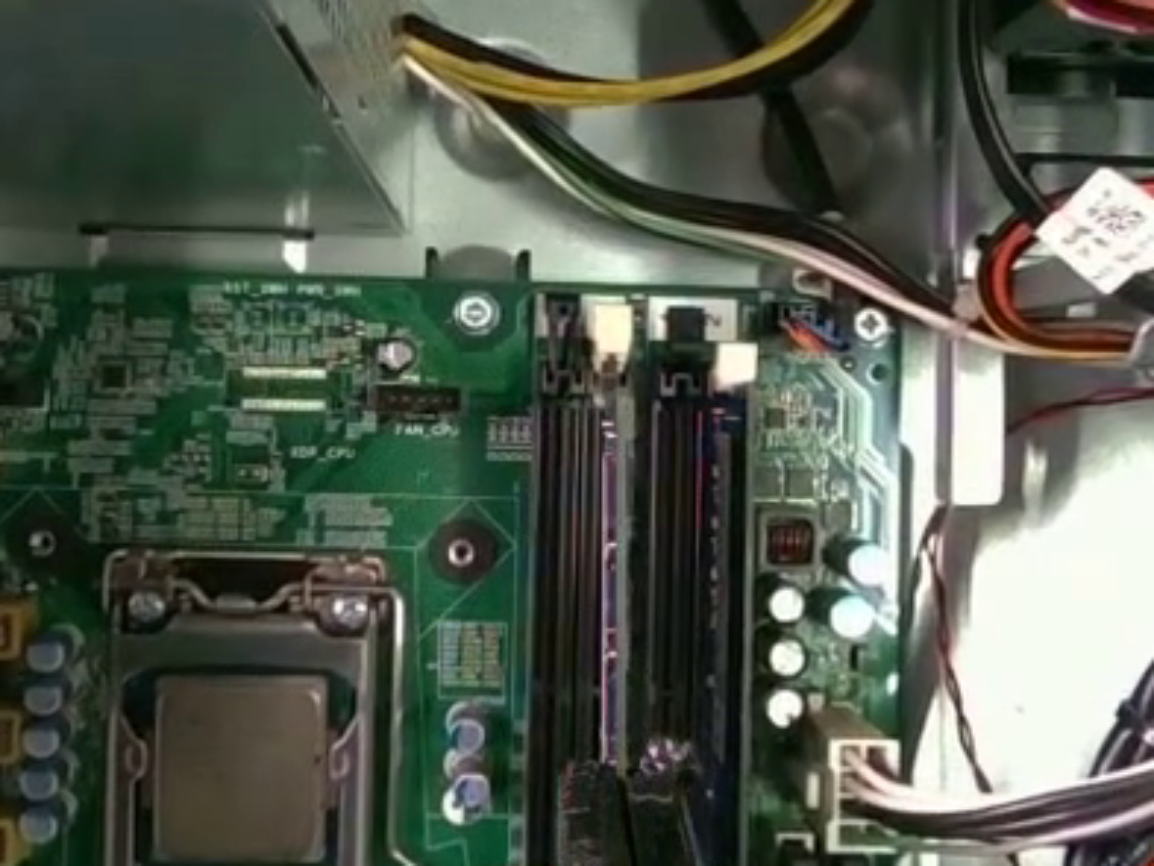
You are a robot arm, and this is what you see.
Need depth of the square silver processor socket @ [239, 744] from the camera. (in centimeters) 20.3
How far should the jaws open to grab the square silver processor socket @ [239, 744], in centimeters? 3.0
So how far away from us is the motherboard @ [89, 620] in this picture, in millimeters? 208
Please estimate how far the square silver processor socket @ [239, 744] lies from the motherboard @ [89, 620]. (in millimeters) 35
